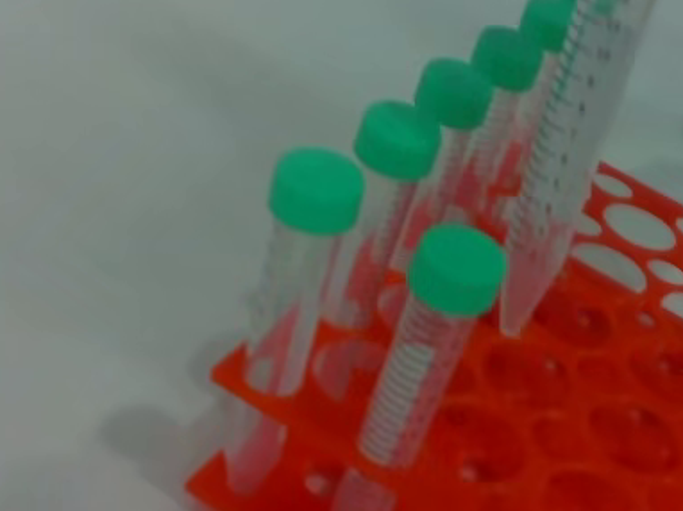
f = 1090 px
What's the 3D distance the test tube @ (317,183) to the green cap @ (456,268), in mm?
Roughly 36 mm
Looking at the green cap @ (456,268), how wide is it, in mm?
Roughly 20 mm
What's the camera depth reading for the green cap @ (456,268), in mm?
Roughly 233 mm
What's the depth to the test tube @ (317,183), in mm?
Roughly 238 mm
